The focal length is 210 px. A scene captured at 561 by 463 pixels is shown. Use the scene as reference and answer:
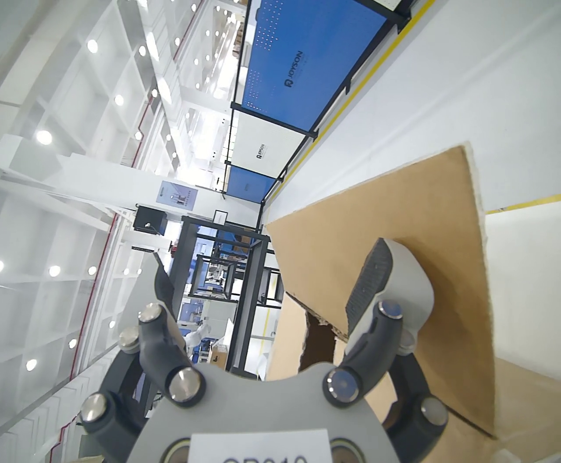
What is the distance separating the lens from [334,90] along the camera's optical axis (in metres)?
2.203

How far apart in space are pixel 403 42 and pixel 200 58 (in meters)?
5.429

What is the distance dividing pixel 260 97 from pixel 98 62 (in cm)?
316.4

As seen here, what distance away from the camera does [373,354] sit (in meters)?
0.062

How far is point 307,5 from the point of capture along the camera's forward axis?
151.7 centimetres

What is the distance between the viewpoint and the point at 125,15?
318.9 centimetres

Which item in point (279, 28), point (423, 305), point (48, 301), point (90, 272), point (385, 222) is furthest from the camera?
point (90, 272)

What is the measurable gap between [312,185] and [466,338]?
2585 millimetres

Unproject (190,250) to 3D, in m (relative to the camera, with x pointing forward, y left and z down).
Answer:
(0.999, 0.383, 0.085)

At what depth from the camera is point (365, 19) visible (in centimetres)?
151.6

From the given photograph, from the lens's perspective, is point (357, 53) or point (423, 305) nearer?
point (423, 305)

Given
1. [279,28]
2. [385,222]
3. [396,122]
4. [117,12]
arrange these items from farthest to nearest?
[117,12] → [279,28] → [396,122] → [385,222]

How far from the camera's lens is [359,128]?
1816mm

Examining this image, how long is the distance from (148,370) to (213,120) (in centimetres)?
608.1

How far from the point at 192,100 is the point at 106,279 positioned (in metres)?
4.482

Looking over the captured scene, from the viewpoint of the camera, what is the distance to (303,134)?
113.03 inches

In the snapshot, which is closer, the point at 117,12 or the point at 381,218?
the point at 381,218

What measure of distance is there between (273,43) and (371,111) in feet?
3.670

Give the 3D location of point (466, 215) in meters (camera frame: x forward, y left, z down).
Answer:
(0.071, -0.069, -0.006)

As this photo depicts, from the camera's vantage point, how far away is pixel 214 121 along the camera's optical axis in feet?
17.220

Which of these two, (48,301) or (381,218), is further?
(48,301)

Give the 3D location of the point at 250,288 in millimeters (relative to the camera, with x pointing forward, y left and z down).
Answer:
(997, 105, 264)

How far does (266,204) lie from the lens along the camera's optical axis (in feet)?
14.628
